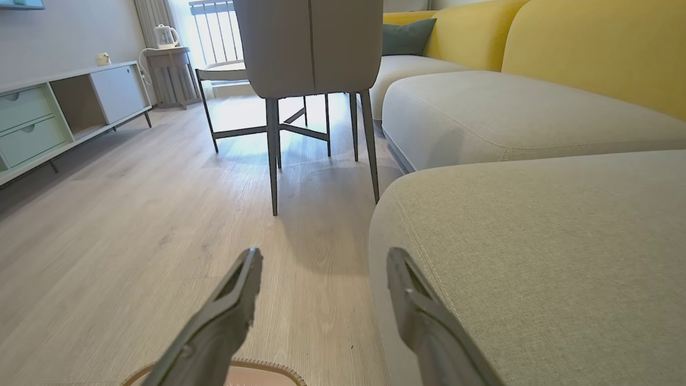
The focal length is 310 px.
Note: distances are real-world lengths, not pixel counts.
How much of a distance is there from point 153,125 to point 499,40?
2648 millimetres

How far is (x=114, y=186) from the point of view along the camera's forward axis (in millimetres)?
1476

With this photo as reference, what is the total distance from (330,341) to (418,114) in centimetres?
80.0

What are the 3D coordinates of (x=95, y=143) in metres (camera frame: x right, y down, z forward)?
(-1.901, -0.384, 2.242)

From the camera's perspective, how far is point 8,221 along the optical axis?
1240mm

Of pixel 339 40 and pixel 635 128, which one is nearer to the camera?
pixel 635 128

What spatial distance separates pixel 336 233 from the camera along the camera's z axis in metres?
0.983

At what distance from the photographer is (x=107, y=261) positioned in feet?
3.050

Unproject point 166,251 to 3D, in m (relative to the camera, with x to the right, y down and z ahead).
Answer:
(-0.572, 0.189, 0.960)

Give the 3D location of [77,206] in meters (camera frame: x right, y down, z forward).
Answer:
(-1.207, 0.060, 1.310)

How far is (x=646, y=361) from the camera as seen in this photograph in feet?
0.715

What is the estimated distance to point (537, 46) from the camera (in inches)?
57.29

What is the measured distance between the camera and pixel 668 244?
31.8 centimetres

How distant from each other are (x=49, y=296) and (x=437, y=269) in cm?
106.3

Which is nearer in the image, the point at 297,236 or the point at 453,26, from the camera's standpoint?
the point at 297,236

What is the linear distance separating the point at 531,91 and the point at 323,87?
60.7cm

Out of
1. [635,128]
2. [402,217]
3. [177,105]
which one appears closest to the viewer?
[402,217]

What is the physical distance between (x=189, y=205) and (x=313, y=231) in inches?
23.17

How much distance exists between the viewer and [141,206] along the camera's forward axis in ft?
4.133

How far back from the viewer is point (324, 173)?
1.420m

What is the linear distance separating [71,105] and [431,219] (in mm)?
2400

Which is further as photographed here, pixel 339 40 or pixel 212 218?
pixel 212 218

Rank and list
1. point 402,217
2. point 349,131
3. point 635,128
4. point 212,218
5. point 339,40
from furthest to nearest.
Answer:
point 349,131 → point 212,218 → point 339,40 → point 635,128 → point 402,217
